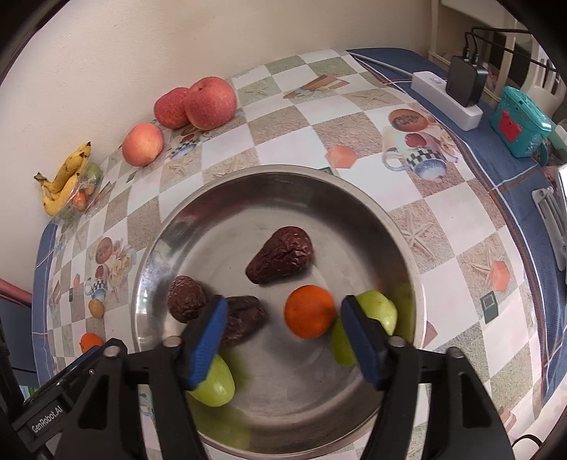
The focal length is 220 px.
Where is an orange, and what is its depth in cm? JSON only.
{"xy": [310, 313], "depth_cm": 13.0}
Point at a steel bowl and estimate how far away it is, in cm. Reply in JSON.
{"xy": [298, 404], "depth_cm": 13.3}
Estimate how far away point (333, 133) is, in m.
0.204
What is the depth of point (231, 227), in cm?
19.9
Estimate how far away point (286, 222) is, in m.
0.188
